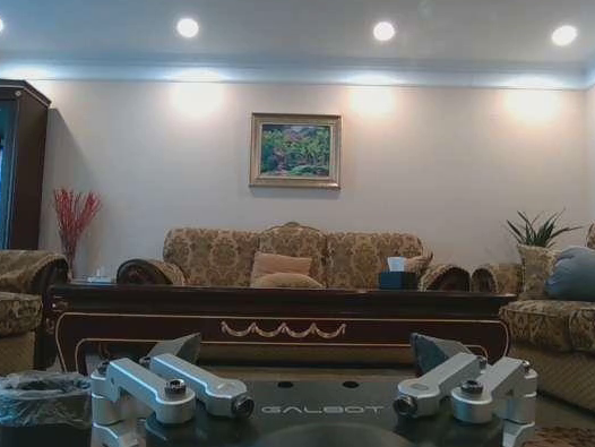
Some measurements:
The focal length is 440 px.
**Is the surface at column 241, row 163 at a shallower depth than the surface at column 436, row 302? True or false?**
False.

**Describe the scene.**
A living room has ornate patterned sofas around a long dark wooden table, with a framed landscape picture on the wall behind. Red decorative stems stand to the left and a green plant to the right. Silver and black robot parts fill the foreground.

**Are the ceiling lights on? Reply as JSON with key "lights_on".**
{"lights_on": true}

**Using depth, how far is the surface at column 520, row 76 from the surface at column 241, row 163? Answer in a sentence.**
Measured in 3D, the distance from the surface at column 520, row 76 to the surface at column 241, row 163 is 2.69 meters.

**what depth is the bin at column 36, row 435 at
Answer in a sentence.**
Measured from the camera, the bin at column 36, row 435 is 0.99 meters away.

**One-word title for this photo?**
Lounge

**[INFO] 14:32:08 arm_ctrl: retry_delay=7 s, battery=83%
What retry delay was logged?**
7 s

